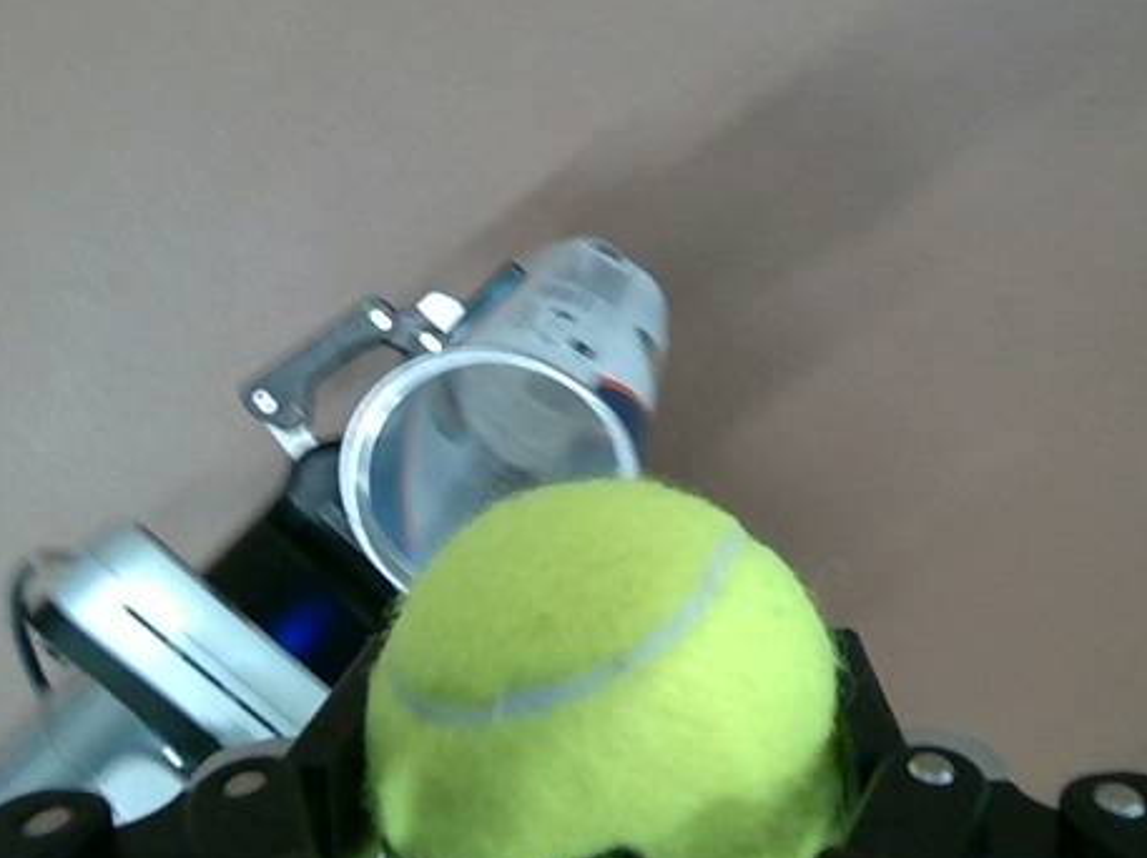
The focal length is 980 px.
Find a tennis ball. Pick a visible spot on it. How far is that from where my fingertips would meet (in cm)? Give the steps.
Where the fingertips would meet: at (614, 668), depth ≈ 16.4 cm
Tennis ball: at (608, 673), depth ≈ 10.9 cm
Ahead = object depth - fingertip depth = 10.9 - 16.4 = -5.5 cm
Right of the fingertips ≈ 0.3 cm
Down from the fingertips ≈ -1.9 cm
Straight-line distance = sqrt(ahead^2 + right^2 + down^2) = sqrt((-5.5)^2 + 0.3^2 + (-1.9)^2) = 5.8 cm
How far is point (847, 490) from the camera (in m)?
0.488
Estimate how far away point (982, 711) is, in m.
0.528
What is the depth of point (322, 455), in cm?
29.7
